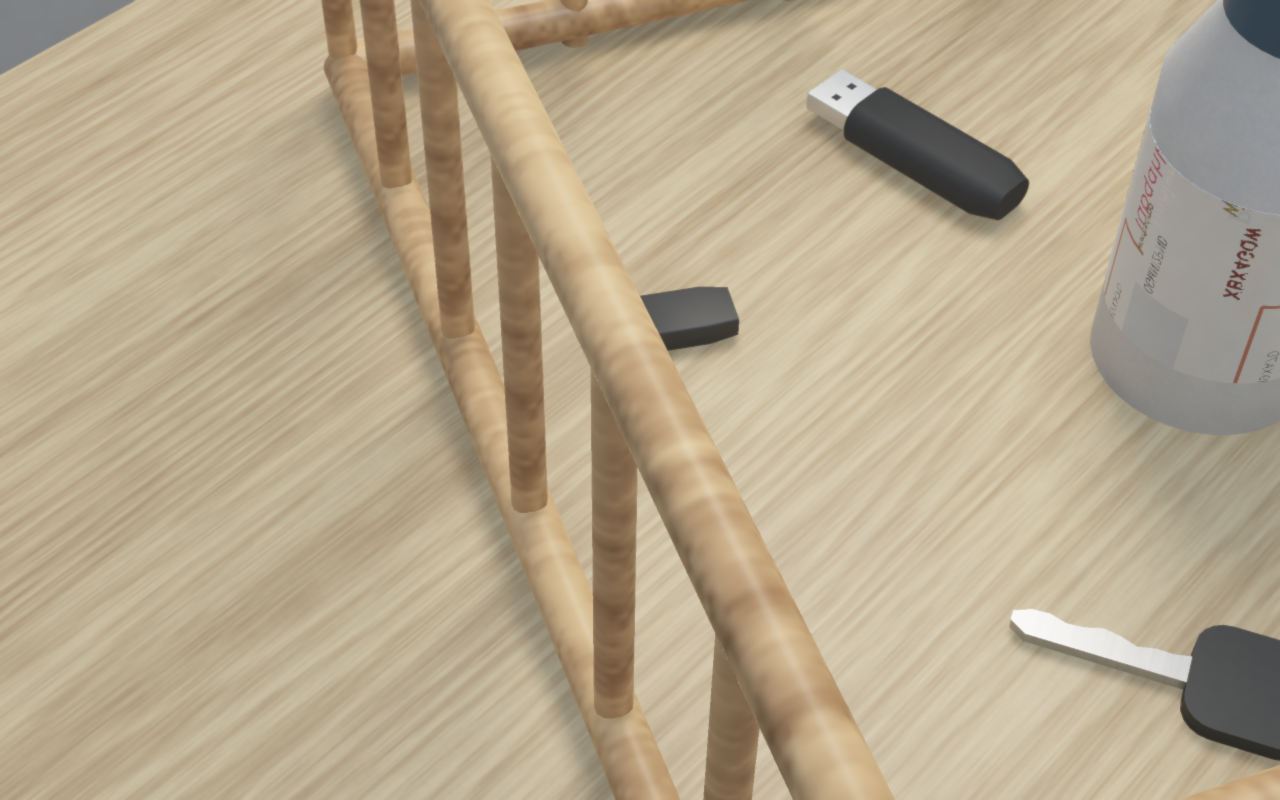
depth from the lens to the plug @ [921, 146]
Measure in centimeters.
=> roughly 41.3 centimetres
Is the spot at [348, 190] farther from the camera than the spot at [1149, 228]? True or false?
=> true
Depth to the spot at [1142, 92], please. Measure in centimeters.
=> roughly 44.1 centimetres
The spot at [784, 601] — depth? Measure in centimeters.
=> roughly 21.9 centimetres
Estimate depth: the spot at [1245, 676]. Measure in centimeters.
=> roughly 33.2 centimetres
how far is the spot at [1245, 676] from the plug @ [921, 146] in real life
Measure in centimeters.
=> roughly 13.7 centimetres
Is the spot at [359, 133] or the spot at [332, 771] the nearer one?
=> the spot at [332, 771]
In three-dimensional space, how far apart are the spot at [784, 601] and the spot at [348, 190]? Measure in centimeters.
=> roughly 22.3 centimetres
